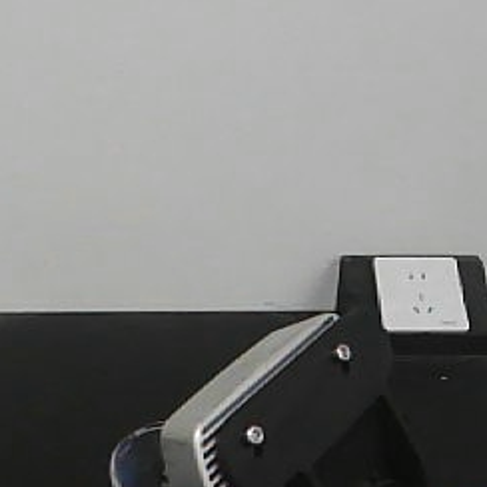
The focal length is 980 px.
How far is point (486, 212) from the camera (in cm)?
102.4
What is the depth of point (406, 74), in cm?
96.1
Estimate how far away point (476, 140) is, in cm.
99.3
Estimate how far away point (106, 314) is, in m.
1.07
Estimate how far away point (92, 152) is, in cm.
99.2
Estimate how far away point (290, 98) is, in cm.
96.8
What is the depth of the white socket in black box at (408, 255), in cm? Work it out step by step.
Physical size ≈ 14.3 cm
Opposite edges: (340, 256), (476, 254)
Size in the image = sqrt((476 - 340)^2 + (256 - 254)^2) = 136 px
Distance = focal length * physical size / size in the image = 980 * 14.3 / 136 = 103.0 cm
